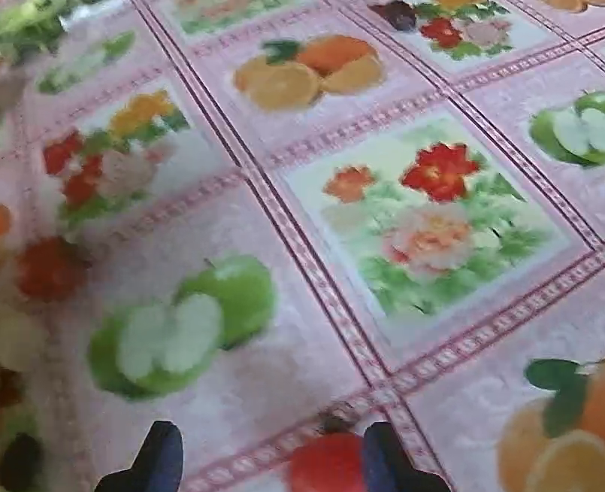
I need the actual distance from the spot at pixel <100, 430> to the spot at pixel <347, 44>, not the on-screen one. It comes to 256 mm.
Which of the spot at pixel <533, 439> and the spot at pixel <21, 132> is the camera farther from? The more distant is the spot at pixel <21, 132>.
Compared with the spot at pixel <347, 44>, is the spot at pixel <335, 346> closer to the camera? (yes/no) Yes
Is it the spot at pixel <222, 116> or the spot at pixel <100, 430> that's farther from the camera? It's the spot at pixel <222, 116>.
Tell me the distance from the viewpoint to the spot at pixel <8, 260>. That's 216 mm.
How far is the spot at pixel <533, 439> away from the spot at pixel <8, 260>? Approximately 262 mm.
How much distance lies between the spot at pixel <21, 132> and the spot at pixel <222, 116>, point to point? About 154 mm apart.
